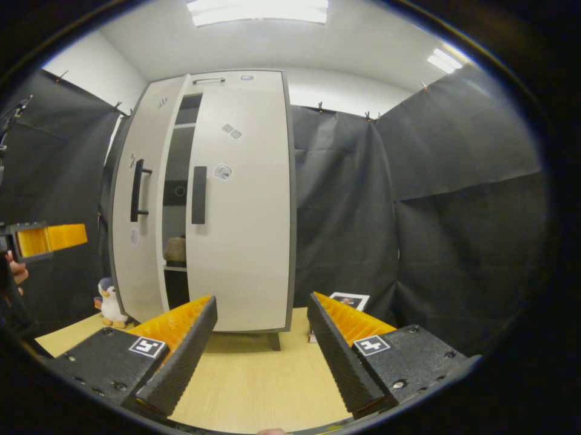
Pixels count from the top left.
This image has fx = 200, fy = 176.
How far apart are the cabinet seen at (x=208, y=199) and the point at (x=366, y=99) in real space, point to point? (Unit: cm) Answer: approx 172.9 cm
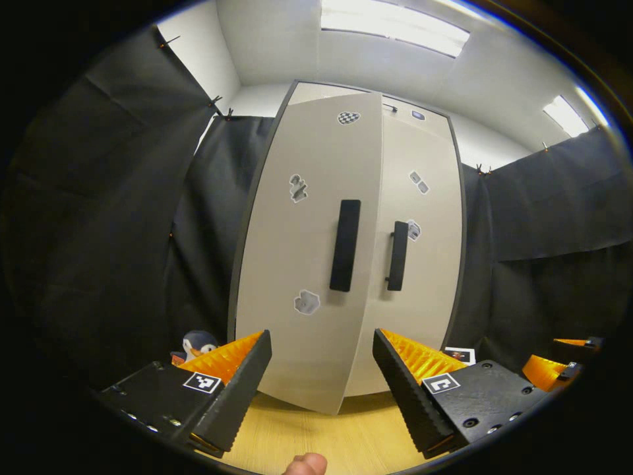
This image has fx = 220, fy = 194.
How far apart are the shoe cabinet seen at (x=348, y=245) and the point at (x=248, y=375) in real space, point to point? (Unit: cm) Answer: approx 27.1 cm
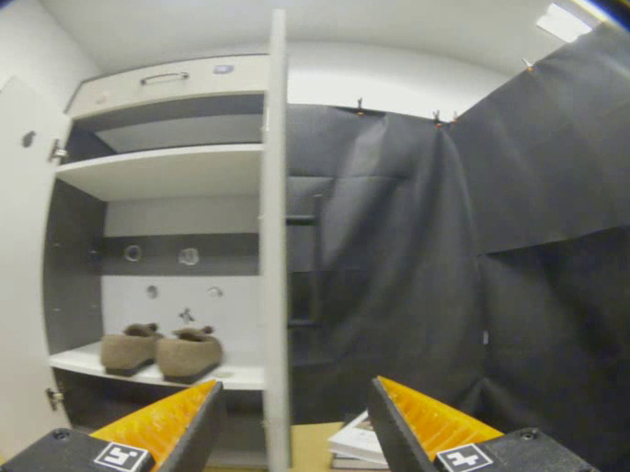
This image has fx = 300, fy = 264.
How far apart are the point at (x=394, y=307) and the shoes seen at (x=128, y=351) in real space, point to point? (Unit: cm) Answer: approx 88.2 cm
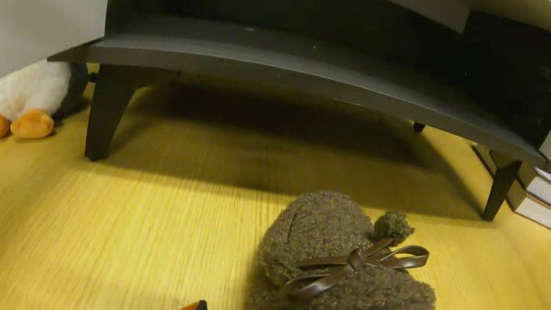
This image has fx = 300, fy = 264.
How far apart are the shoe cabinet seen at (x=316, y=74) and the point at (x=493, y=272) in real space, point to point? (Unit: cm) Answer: approx 28.3 cm
